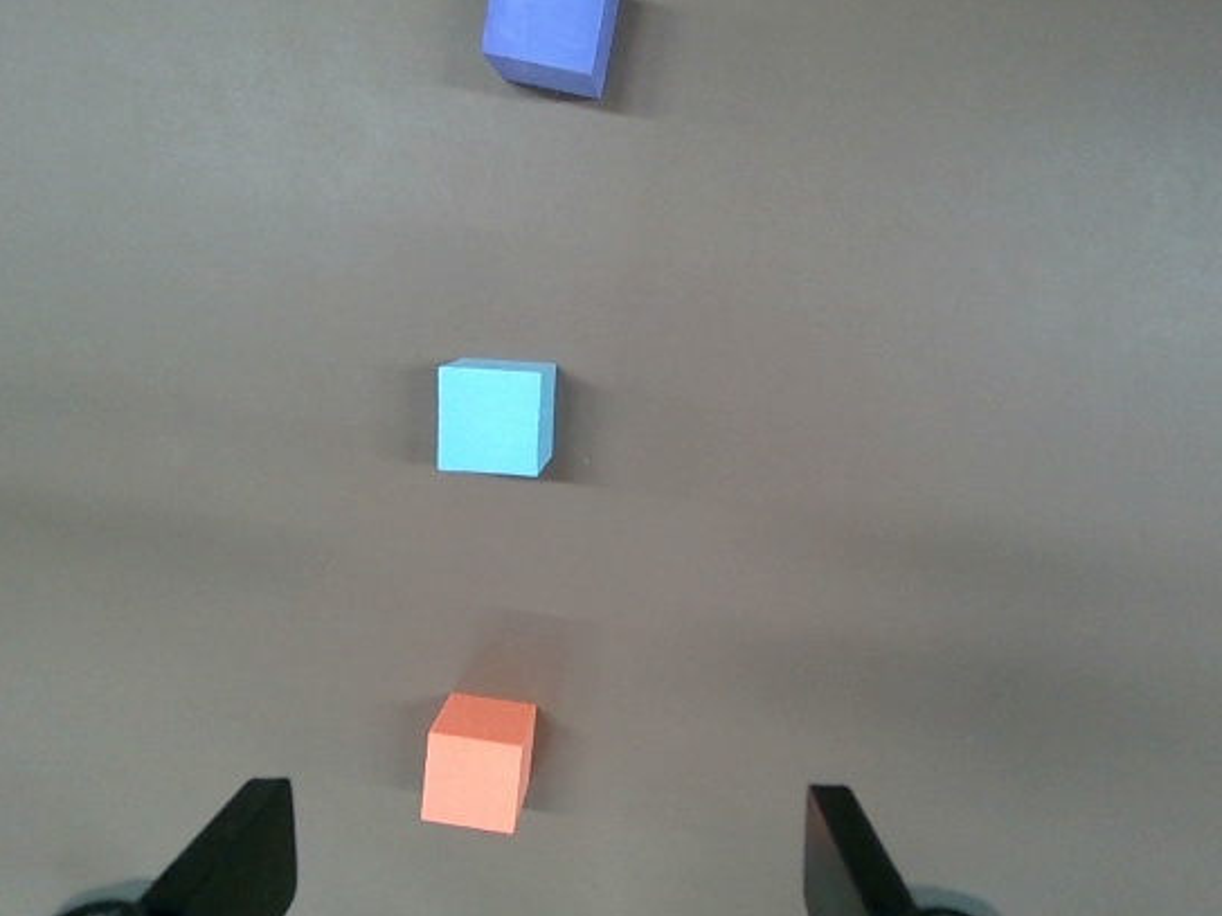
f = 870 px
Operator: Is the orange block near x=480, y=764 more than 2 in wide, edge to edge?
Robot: Yes
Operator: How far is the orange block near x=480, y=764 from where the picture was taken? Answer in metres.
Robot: Its depth is about 0.55 m.
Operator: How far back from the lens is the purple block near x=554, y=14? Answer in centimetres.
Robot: That's 45 cm.
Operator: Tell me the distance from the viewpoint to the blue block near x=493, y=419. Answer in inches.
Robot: 19 in, roughly.
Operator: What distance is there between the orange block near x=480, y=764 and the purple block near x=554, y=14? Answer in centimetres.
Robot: It's about 44 cm.
